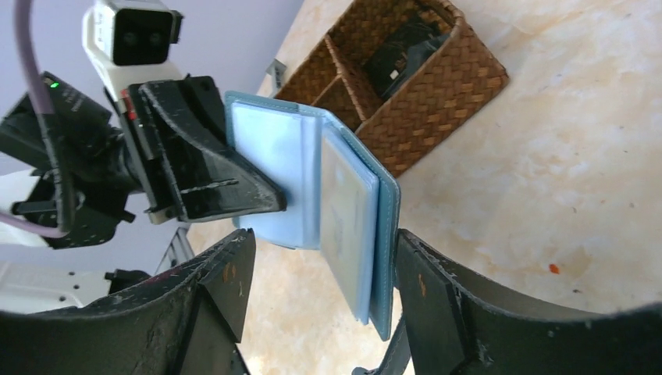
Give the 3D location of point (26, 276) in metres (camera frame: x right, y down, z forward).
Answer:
(-0.371, 0.105, 0.406)

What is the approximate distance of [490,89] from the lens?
0.946ft

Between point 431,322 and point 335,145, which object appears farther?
point 335,145

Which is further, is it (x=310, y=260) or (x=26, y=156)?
(x=310, y=260)

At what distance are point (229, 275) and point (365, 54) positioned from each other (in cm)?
40.1

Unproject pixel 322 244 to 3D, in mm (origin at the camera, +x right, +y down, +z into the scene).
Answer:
(-5, 35, 215)

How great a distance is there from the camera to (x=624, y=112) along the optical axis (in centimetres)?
22.1

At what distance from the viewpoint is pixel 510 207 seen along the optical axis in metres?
0.254

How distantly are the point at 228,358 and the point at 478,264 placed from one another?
206 mm

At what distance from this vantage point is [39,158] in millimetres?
265

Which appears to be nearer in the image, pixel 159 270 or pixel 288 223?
pixel 288 223

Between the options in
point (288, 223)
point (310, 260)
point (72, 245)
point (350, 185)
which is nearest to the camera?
point (350, 185)

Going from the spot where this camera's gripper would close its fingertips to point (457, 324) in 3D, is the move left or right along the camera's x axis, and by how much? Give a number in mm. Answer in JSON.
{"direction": "right", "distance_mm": 33}

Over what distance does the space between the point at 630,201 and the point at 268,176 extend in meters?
0.222

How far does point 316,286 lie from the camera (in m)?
0.380

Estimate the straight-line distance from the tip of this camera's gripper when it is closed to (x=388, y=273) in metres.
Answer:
0.033

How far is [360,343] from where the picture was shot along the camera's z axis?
30.8 centimetres

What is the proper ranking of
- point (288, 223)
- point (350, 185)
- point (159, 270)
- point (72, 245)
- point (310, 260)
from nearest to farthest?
point (350, 185)
point (288, 223)
point (72, 245)
point (310, 260)
point (159, 270)

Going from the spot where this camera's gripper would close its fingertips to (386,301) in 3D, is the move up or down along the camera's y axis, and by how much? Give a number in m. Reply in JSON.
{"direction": "down", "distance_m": 0.029}

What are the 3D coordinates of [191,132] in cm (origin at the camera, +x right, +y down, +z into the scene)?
(-9.2, -3.8, 22.1)

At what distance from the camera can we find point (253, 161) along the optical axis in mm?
220

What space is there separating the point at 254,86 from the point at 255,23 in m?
0.136

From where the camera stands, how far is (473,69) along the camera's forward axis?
27.2 cm

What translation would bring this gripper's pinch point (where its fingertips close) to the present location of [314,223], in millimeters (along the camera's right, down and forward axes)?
(-7, 1, 69)

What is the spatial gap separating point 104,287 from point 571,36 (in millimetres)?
590

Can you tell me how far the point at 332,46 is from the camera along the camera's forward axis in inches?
15.83

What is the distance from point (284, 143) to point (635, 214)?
8.39 inches
